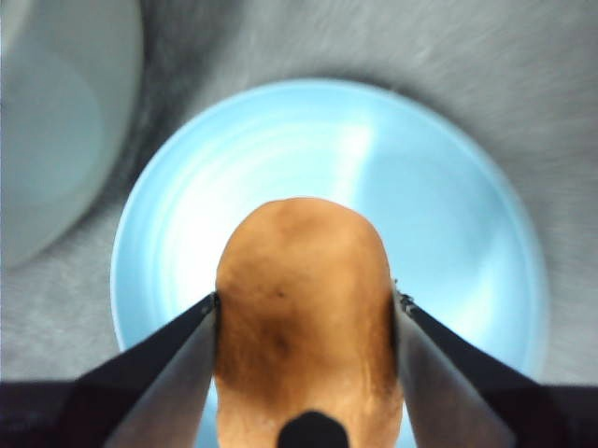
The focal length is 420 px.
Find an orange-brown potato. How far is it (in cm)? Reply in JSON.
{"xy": [304, 285], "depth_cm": 10.9}
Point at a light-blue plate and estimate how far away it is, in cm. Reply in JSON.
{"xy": [356, 145], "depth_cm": 20.2}
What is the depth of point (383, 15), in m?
0.205
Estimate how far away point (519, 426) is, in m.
0.068
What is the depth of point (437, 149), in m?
0.191
